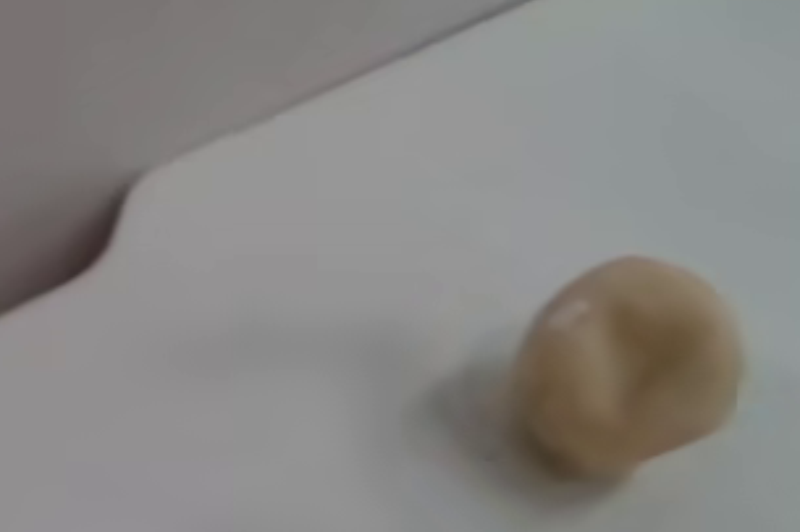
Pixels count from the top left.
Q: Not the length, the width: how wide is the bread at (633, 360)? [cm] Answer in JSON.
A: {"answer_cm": 6}
